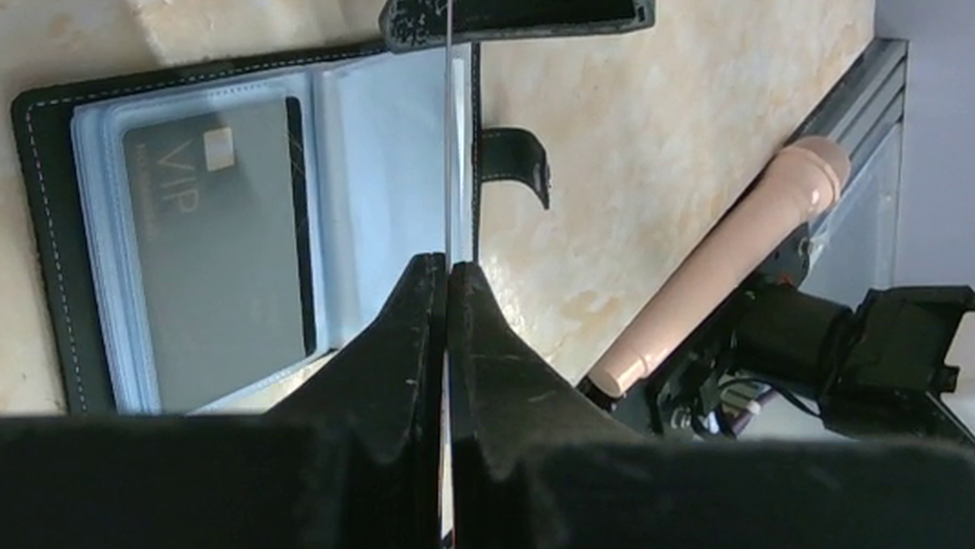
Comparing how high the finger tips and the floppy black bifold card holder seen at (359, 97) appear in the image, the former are lower.
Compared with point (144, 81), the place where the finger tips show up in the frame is lower.
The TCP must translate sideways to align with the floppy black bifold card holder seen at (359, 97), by 2.6 centimetres to the left.
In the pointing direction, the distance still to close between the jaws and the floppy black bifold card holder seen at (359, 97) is 9.6 centimetres.
